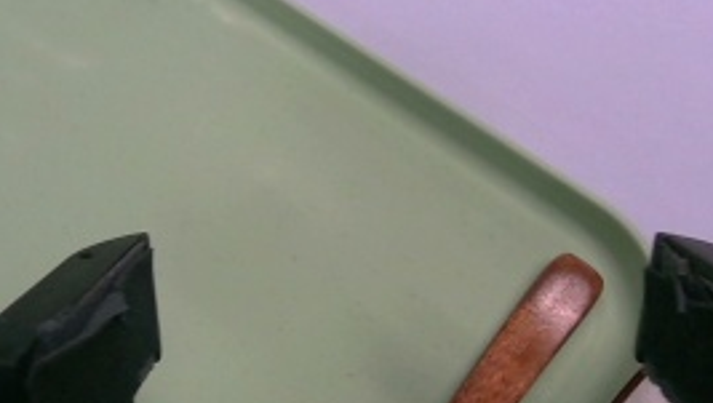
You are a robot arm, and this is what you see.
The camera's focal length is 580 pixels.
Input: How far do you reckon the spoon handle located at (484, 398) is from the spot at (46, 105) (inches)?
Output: 6.7 inches.
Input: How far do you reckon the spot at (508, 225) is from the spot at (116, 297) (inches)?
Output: 5.0 inches.
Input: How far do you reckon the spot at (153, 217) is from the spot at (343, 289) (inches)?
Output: 2.5 inches.
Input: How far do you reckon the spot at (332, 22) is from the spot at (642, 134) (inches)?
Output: 4.6 inches.
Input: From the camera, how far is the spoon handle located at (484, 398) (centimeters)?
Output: 14.8 centimeters.
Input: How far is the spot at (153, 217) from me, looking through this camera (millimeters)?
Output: 178 millimeters.
